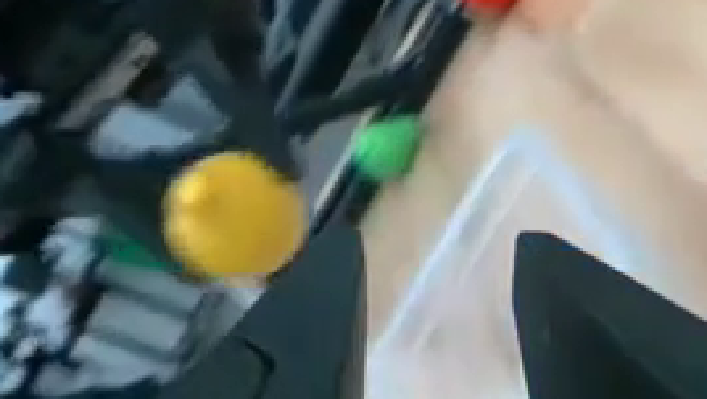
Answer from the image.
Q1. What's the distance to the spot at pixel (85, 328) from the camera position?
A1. 487.1 cm or so.

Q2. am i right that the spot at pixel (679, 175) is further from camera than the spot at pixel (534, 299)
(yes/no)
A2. yes

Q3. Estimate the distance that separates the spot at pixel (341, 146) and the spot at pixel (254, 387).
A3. Around 92.0 cm, point to point.

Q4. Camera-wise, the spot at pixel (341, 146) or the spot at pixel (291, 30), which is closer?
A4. That's the spot at pixel (341, 146).

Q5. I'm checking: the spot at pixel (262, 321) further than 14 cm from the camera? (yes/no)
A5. no

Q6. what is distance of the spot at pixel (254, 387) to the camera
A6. Looks like 6.7 cm.

